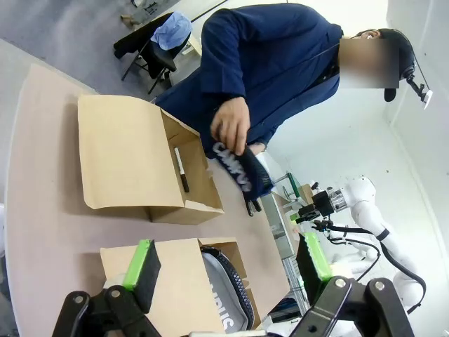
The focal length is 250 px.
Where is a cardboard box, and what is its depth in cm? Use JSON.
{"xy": [130, 137], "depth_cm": 44.5}
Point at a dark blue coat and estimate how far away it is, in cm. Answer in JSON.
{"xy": [256, 45], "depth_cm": 67.5}
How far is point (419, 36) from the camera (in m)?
1.74
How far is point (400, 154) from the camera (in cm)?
296.4
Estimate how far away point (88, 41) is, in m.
1.66
